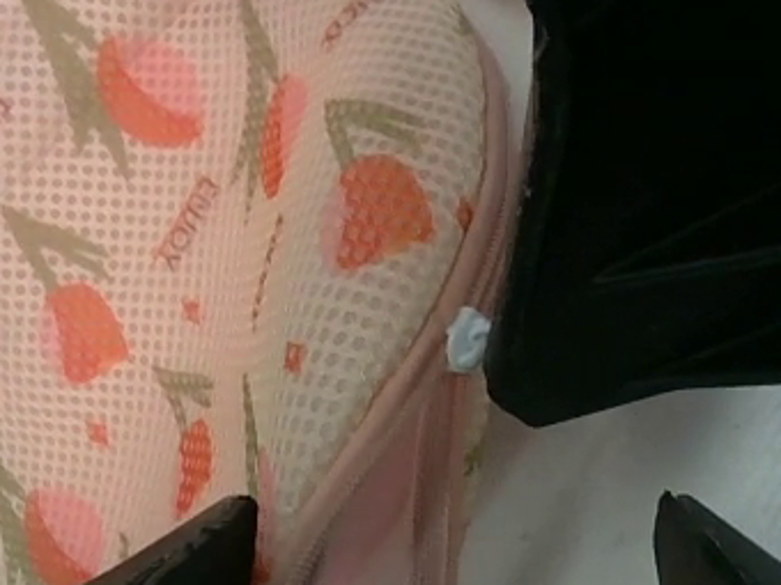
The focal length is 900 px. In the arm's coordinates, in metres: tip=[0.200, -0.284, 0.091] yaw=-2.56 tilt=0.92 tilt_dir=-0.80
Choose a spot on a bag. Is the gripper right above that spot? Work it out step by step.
Bag: pixel (150, 111)
Where the gripper would land: (470, 508)
Error right in the picture: about -0.078 m
Error up in the picture: about 0.080 m
Picture right, in the arm's axes = (cos(yaw), sin(yaw)) = (cos(-2.56), sin(-2.56)) = (-0.836, -0.549)
Picture up, in the arm's axes = (-sin(yaw), cos(yaw)) = (0.549, -0.836)
Move = error right * picture right + error up * picture up = -0.078 * (-0.836, -0.549) + 0.080 * (0.549, -0.836) = (0.109, -0.024) m
Target = tip + move = (0.200, -0.284) + (0.109, -0.024) = (0.309, -0.308) m
Distance to move = sqrt(0.109^2 + (-0.024)^2) = 0.112 m
Lined up (within 0.02 m)? 0.112 >= 0.02, so no
